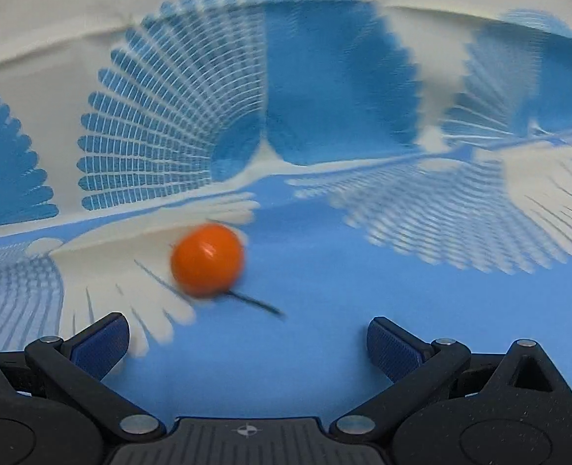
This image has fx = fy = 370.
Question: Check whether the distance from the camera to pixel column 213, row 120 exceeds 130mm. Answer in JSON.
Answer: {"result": true}

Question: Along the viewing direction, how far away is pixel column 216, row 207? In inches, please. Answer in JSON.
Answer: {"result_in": 8}

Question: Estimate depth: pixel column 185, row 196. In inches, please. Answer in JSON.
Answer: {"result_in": 9}

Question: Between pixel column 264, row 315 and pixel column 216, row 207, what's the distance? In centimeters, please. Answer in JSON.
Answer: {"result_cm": 8}

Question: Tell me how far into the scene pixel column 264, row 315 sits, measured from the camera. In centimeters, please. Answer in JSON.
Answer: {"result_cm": 15}

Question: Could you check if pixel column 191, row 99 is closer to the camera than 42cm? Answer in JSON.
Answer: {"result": true}

